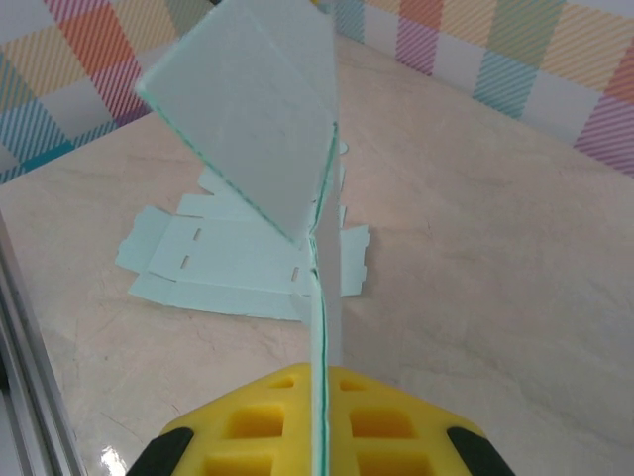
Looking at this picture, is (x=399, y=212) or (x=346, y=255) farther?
(x=399, y=212)

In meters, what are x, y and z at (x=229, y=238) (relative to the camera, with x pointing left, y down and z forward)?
(0.108, -0.001, 0.509)

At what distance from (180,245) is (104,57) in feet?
1.31

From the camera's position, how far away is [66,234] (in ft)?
1.78

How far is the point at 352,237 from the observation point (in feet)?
1.59

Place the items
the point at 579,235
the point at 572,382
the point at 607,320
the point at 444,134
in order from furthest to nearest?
the point at 444,134, the point at 579,235, the point at 607,320, the point at 572,382

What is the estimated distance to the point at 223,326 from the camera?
0.43 meters

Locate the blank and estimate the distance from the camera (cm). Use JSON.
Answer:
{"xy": [228, 263], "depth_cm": 48.5}

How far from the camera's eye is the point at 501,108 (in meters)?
0.62

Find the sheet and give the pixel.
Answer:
[263,119]

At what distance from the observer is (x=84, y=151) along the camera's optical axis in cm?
65.7

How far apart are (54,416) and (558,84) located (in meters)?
0.73

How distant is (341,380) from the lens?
82 millimetres

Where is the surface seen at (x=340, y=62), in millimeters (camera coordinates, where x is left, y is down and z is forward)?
(-54, -339, 745)

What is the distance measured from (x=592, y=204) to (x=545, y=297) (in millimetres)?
162

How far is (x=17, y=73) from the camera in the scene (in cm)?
59.6

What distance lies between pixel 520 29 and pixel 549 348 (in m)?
0.42

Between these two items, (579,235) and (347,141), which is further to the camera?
(347,141)

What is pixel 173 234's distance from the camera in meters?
0.52
